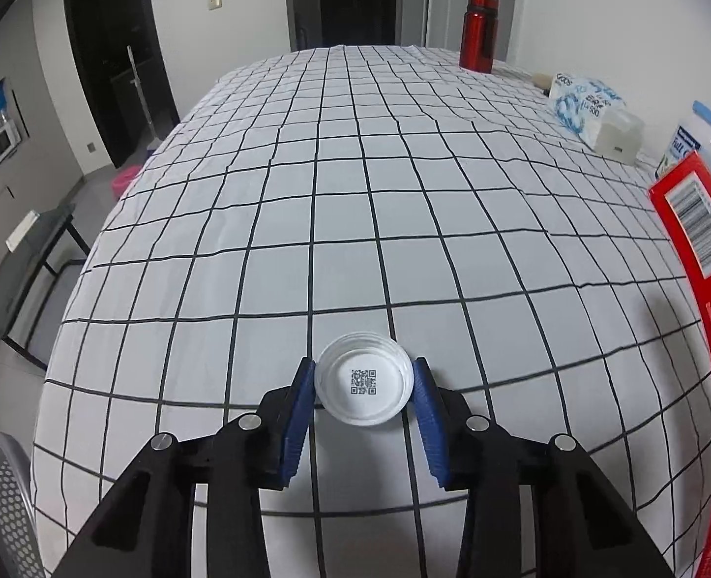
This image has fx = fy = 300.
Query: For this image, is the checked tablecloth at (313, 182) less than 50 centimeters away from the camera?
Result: Yes
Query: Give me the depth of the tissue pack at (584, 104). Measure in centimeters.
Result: From where the picture was taken, the tissue pack at (584, 104) is about 25.5 centimeters away.
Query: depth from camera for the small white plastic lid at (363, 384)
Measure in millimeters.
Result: Relative to the camera, the small white plastic lid at (363, 384) sits at a depth of 122 millimeters.
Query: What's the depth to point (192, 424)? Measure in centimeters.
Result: Relative to the camera, point (192, 424) sits at a depth of 11.2 centimeters.
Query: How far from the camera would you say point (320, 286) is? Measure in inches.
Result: In camera coordinates, point (320, 286) has a depth of 6.1 inches.
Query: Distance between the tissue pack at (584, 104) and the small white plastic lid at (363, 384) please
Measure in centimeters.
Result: Straight-line distance, the tissue pack at (584, 104) to the small white plastic lid at (363, 384): 43.5 centimeters.
